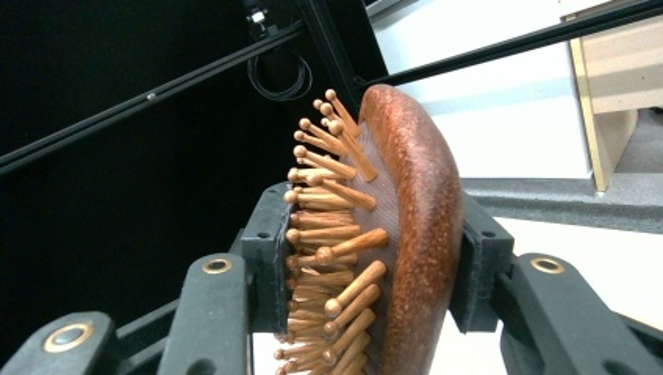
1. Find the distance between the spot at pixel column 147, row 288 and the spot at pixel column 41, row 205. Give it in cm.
40.5 cm
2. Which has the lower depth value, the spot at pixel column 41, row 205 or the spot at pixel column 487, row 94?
the spot at pixel column 41, row 205
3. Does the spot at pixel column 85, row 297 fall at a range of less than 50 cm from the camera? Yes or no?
no
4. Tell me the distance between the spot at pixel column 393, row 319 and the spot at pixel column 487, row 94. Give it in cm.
145.6 cm
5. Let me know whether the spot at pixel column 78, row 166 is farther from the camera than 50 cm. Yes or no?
yes
